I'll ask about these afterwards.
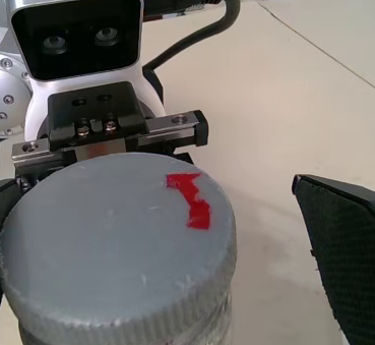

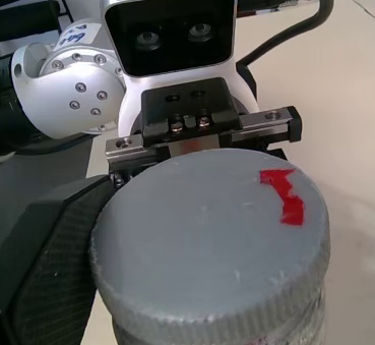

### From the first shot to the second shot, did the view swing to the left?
Yes

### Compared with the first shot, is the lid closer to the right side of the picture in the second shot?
Yes

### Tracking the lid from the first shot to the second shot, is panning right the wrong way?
No

